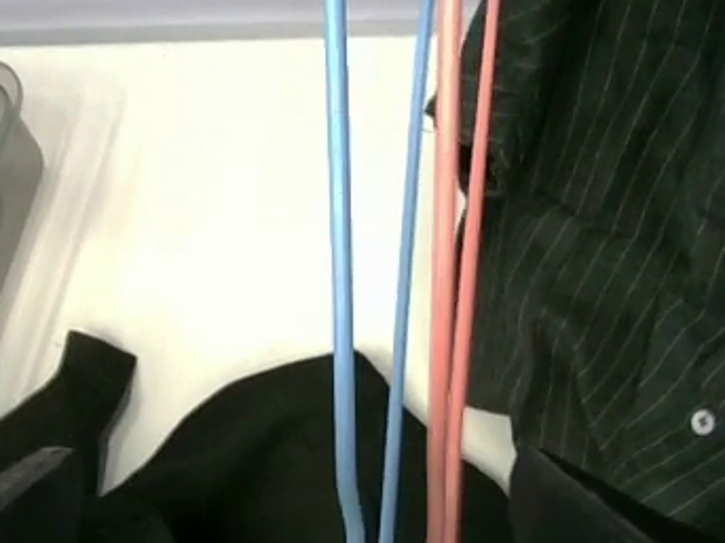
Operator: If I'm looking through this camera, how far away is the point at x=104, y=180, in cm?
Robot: 66 cm.
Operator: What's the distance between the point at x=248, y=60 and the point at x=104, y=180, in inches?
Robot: 6 in.
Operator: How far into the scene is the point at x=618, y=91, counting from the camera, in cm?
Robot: 40 cm.
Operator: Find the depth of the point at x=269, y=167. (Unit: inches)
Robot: 25 in.
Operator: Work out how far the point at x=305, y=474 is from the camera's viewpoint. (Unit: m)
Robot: 0.50 m.
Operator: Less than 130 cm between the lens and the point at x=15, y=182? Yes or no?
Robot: Yes.
